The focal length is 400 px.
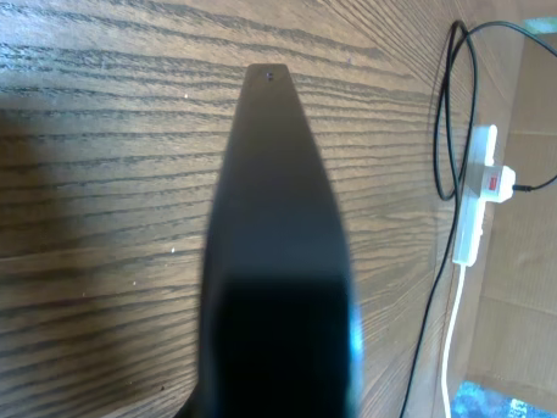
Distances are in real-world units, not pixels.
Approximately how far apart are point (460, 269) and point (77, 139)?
0.622 meters

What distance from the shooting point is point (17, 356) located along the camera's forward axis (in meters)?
0.112

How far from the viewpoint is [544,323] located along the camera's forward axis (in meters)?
0.864

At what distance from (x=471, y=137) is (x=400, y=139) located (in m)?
0.280

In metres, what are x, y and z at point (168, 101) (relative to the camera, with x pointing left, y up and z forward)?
(0.039, 0.038, 0.141)

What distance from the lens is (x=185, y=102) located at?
147mm

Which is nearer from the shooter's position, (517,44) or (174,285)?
(174,285)

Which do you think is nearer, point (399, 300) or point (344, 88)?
point (344, 88)

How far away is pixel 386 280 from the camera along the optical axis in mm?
365

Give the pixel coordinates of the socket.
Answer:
[480,190]

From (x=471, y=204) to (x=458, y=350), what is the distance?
36.7 centimetres

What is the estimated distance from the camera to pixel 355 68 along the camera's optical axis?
0.251 metres

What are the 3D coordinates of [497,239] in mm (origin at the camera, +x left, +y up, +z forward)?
(-505, -70, 913)

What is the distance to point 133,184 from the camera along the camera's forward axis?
0.441ft

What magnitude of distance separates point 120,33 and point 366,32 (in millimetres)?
181

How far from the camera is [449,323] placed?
636 mm

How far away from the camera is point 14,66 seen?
10.0 centimetres

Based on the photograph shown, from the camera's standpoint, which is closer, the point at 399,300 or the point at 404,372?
the point at 399,300
